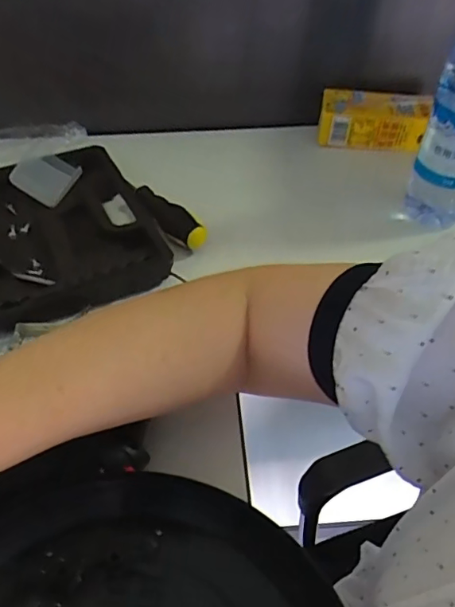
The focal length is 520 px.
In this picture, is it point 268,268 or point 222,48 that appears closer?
point 268,268

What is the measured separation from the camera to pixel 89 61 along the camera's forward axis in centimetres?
66.9

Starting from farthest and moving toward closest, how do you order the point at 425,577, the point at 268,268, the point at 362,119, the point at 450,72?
the point at 362,119 → the point at 450,72 → the point at 268,268 → the point at 425,577

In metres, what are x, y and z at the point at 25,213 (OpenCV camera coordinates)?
(-0.204, -0.086, 0.543)

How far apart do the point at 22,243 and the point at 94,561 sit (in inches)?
12.87

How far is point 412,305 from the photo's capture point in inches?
10.04

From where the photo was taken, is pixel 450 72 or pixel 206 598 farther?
pixel 450 72

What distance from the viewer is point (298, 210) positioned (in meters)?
0.589

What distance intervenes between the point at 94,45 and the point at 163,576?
0.588 metres

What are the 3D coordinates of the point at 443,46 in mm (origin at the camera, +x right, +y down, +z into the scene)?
(245, -283, 652)

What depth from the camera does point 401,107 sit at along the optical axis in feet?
2.087

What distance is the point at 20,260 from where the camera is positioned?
49.8 centimetres

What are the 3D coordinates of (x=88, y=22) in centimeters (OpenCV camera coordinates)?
(-15.0, -29.4, 61.6)

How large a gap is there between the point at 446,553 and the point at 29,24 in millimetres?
665

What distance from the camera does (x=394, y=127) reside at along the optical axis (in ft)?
2.038

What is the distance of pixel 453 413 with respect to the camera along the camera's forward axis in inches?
10.37

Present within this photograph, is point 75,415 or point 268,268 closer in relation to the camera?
point 75,415

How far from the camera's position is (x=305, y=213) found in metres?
0.593

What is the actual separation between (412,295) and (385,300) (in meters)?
0.016

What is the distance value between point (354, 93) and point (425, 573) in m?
0.535

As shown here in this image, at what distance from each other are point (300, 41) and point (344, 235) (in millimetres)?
242

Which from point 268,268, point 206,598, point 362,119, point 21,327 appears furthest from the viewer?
point 362,119

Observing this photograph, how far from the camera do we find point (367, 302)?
278mm
